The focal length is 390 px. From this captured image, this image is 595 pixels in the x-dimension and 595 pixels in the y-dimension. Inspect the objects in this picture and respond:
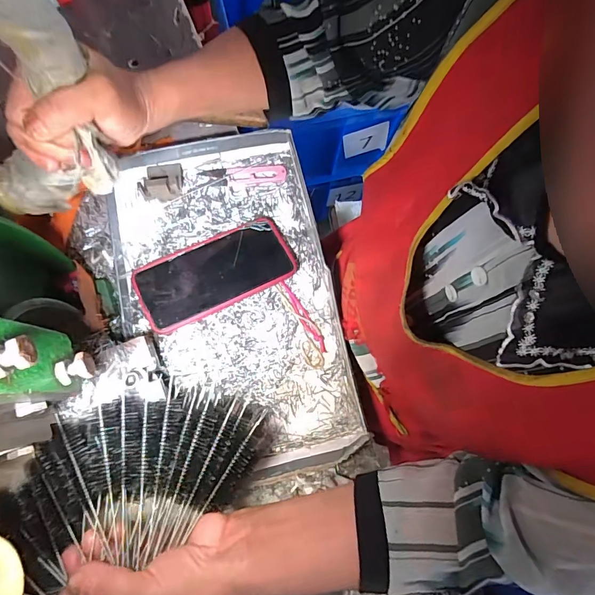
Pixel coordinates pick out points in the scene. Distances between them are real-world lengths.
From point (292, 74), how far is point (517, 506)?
1.231ft

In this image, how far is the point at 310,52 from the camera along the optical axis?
1.104 feet

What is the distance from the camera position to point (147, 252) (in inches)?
17.07

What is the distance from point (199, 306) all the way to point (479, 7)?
12.57 inches

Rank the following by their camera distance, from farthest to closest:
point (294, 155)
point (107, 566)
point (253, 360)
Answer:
1. point (294, 155)
2. point (253, 360)
3. point (107, 566)

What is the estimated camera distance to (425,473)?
0.31m

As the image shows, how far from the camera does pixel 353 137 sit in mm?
831

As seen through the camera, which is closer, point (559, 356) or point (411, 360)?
point (559, 356)

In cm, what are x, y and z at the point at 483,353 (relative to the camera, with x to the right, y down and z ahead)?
(12.6, 3.8, 26.5)

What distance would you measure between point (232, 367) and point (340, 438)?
0.13 m

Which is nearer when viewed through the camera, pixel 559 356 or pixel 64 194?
pixel 559 356

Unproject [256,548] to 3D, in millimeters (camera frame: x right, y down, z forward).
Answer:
(-27, 166, 260)

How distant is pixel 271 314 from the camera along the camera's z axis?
42.3 cm

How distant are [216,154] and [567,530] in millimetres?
456

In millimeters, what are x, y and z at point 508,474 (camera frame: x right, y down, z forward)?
(145, 122, 269)

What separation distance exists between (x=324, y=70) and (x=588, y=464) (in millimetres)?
343

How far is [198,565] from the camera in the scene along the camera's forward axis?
251mm

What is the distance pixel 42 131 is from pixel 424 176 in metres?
0.25

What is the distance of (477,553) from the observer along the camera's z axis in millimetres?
261

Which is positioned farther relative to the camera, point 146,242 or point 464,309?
point 146,242

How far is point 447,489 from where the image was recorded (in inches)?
11.45

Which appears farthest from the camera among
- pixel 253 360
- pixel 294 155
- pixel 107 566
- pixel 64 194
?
pixel 294 155

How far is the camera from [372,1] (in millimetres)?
284
